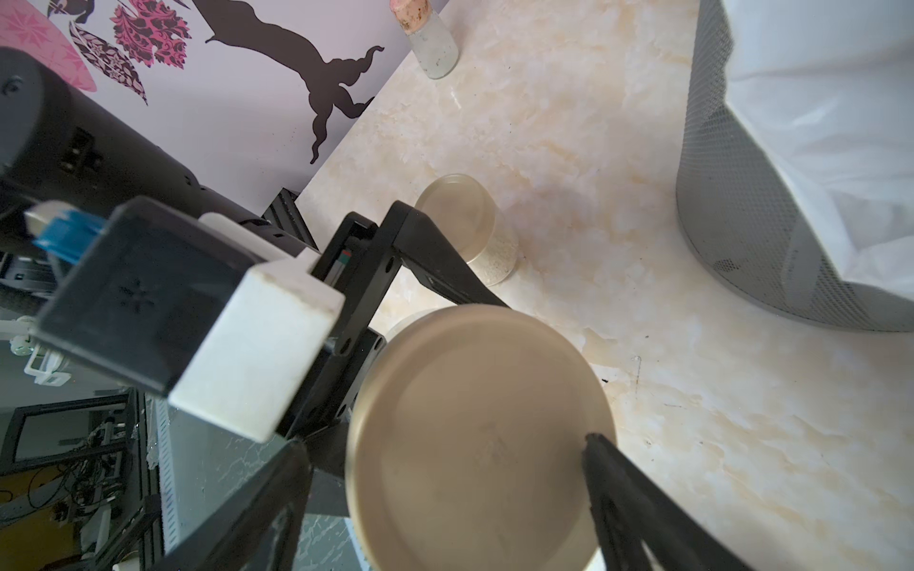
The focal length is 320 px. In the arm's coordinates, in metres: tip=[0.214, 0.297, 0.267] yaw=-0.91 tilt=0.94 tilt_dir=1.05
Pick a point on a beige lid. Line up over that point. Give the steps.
Beige lid: pixel (455, 201)
Going straight down, the gripper lands at: (447, 457)
Offset right in the picture ~ -0.064 m (measured parallel to the ground, though from here the point appears right of the landing spot)
Offset up in the picture ~ 0.184 m
Picture right, in the arm's axes = (cos(yaw), sin(yaw)) = (cos(-0.91), sin(-0.91)) = (0.614, -0.790)
Picture up, in the arm's axes = (-sin(yaw), cos(yaw)) = (0.790, 0.614)
Move = offset right * picture right + offset up * picture up = -0.064 * (0.614, -0.790) + 0.184 * (0.790, 0.614) = (0.106, 0.164) m
Target = tip + move = (0.214, 0.297) + (0.106, 0.164) = (0.320, 0.461) m
Length of the move = sqrt(0.106**2 + 0.164**2) = 0.195 m
Lined up already (within 0.02 m)? 0.195 >= 0.02, so no
